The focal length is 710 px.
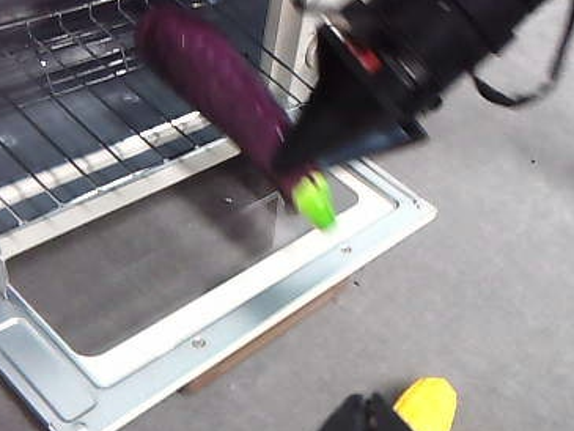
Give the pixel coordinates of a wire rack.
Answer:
(38, 117)

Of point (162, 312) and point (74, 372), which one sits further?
point (162, 312)

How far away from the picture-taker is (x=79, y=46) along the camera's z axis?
2.015 feet

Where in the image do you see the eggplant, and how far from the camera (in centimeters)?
(216, 82), 44.8 centimeters

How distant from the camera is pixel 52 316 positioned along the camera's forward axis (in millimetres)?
453

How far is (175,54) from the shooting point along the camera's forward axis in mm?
460

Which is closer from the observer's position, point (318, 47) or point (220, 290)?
point (318, 47)

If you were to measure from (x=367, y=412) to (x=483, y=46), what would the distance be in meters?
0.279

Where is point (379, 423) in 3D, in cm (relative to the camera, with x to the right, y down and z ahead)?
(1.5, 3.3, 11.1)

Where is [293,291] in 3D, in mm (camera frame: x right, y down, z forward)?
(4, 46, 431)

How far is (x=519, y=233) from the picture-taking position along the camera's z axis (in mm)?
574

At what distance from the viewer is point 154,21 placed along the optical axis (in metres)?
0.465

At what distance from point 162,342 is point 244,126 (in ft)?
0.450

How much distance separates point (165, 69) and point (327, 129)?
135 millimetres

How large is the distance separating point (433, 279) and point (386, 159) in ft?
0.437

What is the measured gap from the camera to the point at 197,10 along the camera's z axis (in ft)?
2.011

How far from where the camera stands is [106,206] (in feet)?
1.548

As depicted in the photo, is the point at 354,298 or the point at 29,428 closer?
the point at 29,428

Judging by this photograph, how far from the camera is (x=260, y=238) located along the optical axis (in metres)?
0.526
